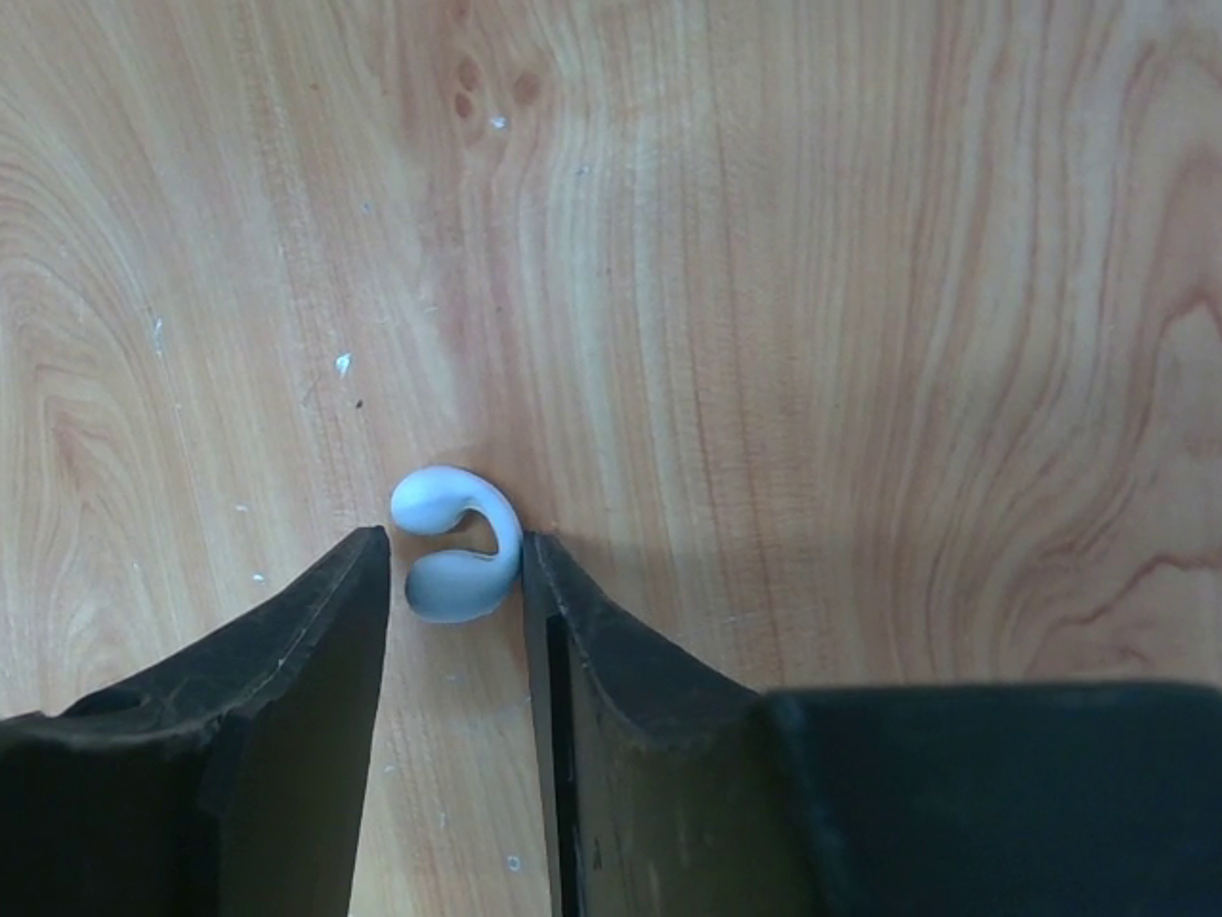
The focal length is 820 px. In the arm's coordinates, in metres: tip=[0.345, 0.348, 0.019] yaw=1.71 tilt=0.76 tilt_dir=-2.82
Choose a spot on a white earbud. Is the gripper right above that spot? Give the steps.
White earbud: pixel (461, 581)
Going straight down, the gripper lands at: (460, 549)
Gap right in the picture ≈ 0.000 m
Gap up in the picture ≈ -0.005 m
Picture right, in the arm's axes = (cos(yaw), sin(yaw)) = (cos(1.71), sin(1.71)) = (-0.139, 0.990)
Picture up, in the arm's axes = (-sin(yaw), cos(yaw)) = (-0.990, -0.139)
Move = gap right * picture right + gap up * picture up = 0.000 * (-0.139, 0.990) + (-0.005) * (-0.990, -0.139) = (0.005, 0.001) m
New position = tip + move = (0.345, 0.348) + (0.005, 0.001) = (0.350, 0.349) m
Length of the move = sqrt(0.005^2 + 0.001^2) = 0.005 m
Lined up (within 0.02 m)? 0.005 < 0.02, so yes
